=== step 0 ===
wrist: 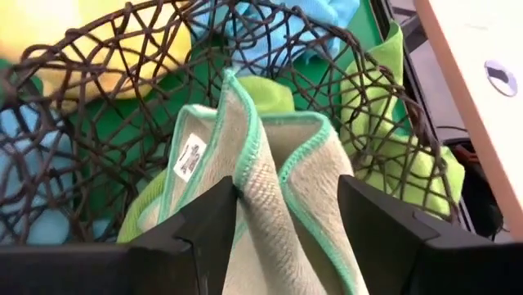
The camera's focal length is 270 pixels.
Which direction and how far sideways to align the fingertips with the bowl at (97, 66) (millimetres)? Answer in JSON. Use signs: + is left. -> {"left_mm": 123}
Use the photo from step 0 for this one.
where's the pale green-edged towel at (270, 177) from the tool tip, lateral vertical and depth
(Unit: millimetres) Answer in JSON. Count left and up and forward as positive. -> {"left_mm": 7, "up_mm": 9, "forward_mm": -4}
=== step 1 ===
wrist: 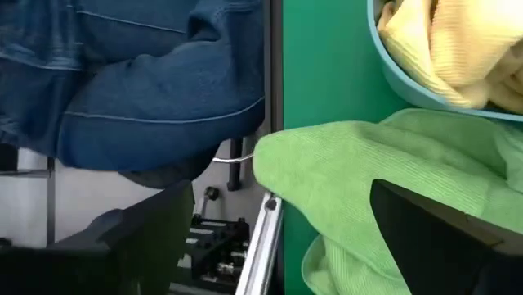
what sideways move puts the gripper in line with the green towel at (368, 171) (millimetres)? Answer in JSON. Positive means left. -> {"left_mm": -74}
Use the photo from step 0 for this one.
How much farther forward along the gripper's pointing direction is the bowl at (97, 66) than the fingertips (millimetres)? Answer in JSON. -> {"value_mm": 91}
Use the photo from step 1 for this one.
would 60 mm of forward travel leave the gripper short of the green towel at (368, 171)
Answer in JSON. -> {"value": true}
